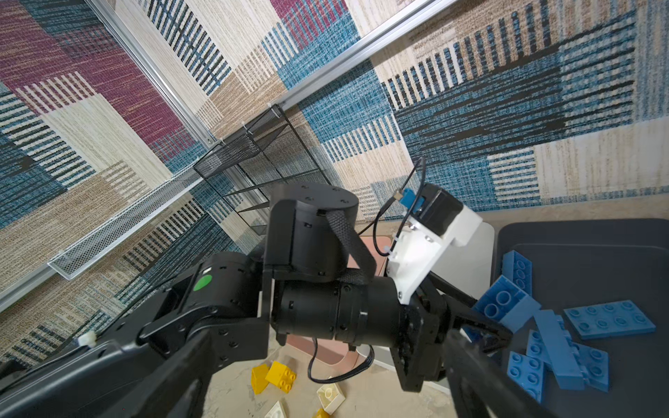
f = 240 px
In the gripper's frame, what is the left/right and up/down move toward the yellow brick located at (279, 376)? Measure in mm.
90 millimeters left, 363 millimeters down
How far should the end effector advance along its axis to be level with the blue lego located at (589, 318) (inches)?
5.1 inches
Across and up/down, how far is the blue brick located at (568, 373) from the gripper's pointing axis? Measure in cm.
23.0 centimeters right, 14.9 centimeters down
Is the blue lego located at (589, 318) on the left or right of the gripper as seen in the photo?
Right
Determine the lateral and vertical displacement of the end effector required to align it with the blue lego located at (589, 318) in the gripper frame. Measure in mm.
310 millimeters right, 150 millimeters down
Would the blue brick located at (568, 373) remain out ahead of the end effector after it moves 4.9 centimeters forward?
Yes
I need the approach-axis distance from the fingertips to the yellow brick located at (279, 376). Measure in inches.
7.5 inches
